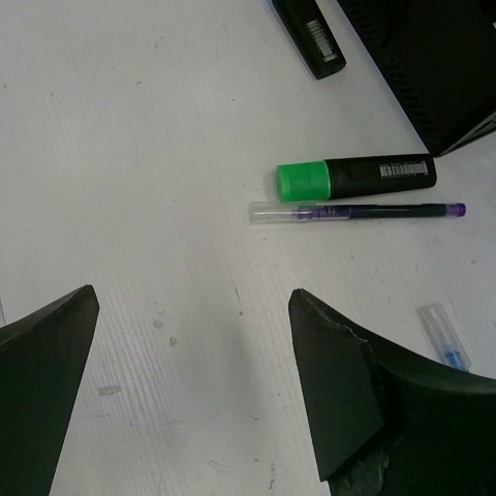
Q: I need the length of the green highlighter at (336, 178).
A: ~0.106 meters
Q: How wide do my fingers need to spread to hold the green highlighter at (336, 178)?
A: ~0.025 meters
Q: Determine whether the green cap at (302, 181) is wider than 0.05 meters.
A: No
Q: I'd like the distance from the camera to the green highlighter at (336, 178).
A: ~0.265 meters
